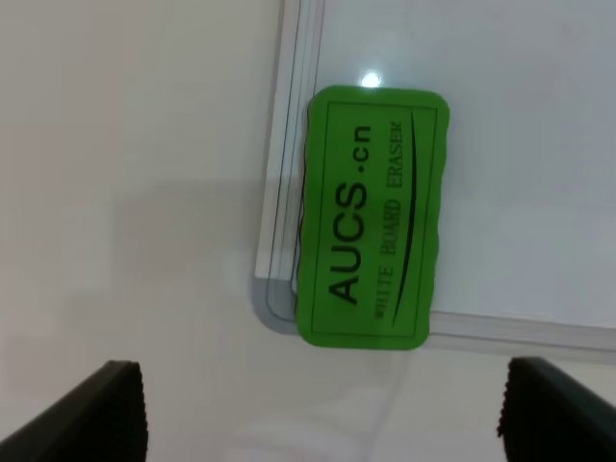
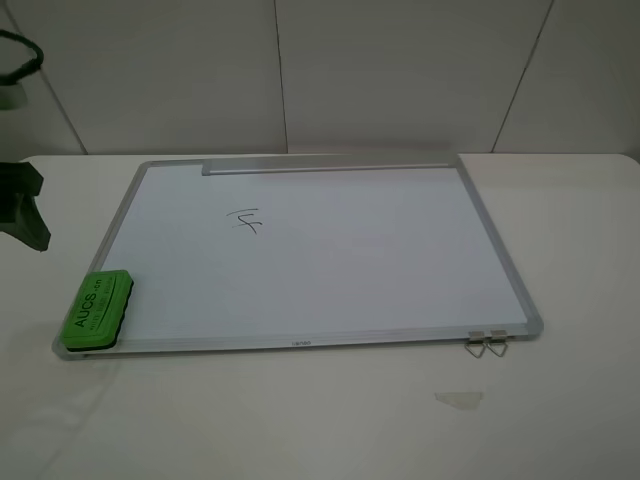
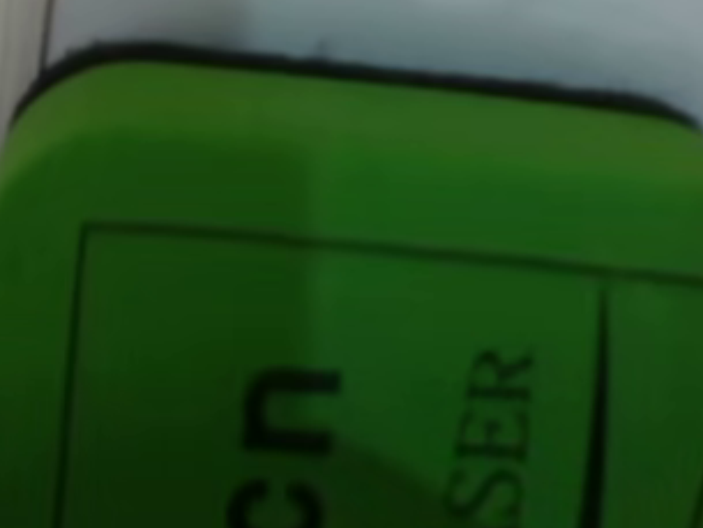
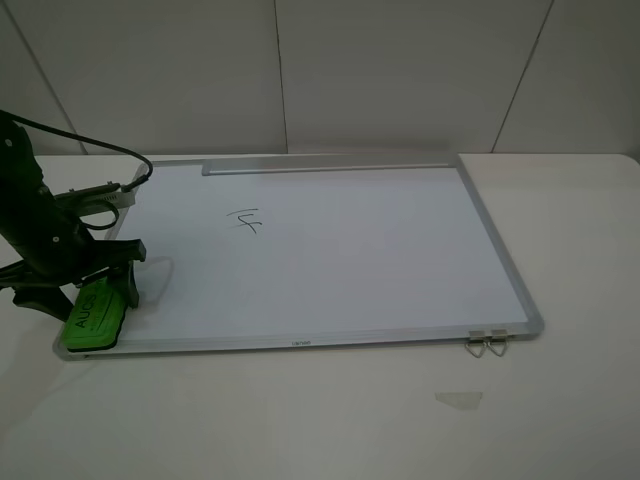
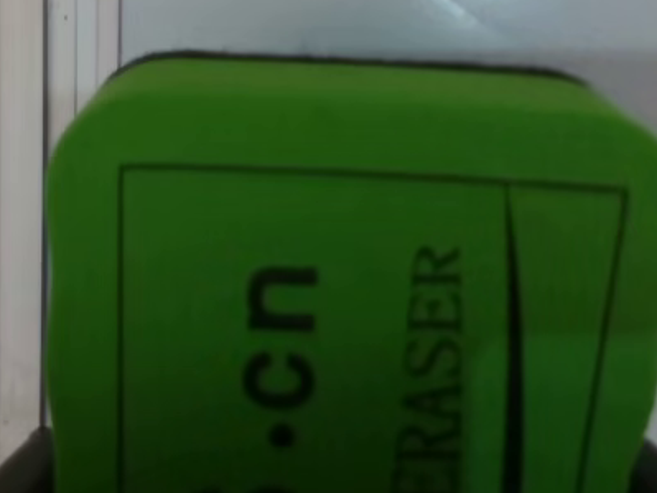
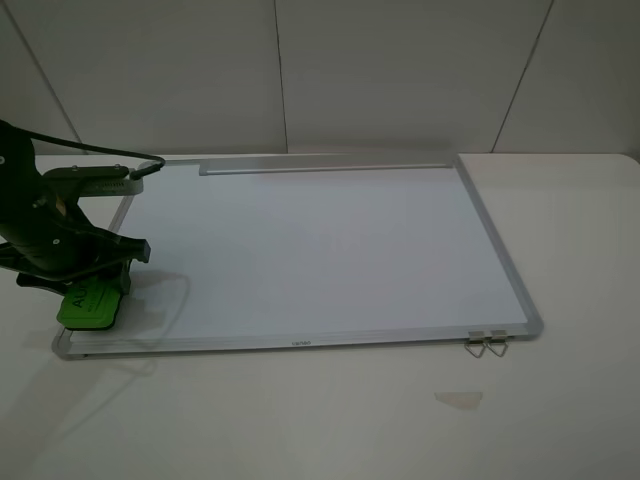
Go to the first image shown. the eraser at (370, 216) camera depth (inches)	9
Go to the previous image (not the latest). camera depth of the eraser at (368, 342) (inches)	4
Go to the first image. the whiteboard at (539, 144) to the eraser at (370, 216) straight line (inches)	3
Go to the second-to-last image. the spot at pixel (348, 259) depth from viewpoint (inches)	3
